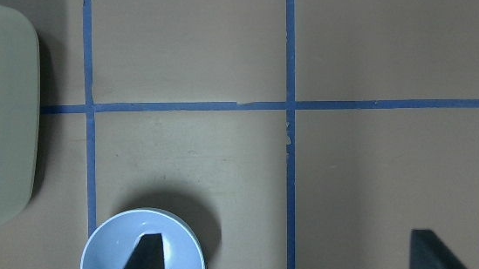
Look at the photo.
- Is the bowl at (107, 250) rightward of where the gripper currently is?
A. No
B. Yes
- A
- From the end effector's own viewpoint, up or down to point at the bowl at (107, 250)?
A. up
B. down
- B
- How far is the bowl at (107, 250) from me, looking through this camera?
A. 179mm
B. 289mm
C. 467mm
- C
